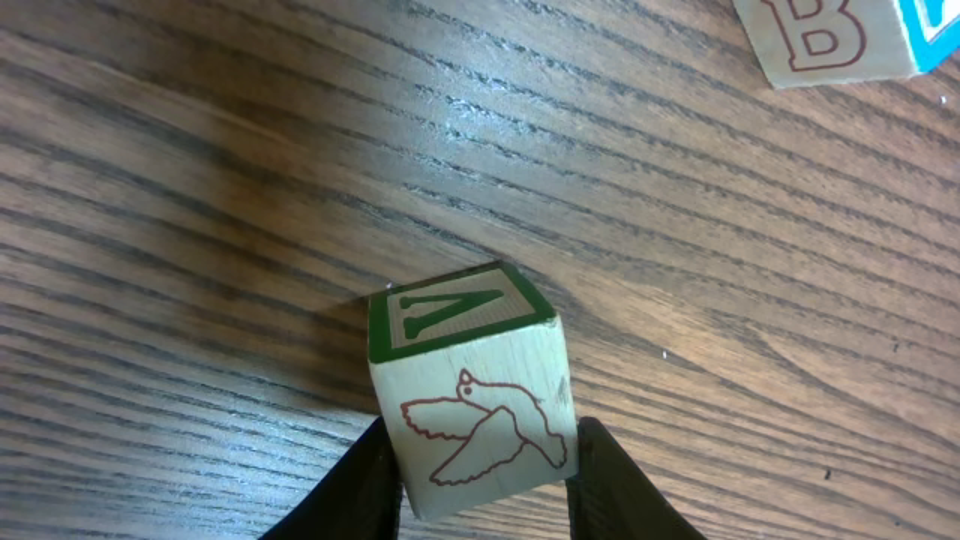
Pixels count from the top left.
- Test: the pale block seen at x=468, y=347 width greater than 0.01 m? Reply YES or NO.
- YES
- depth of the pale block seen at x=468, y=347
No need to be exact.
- 0.07 m
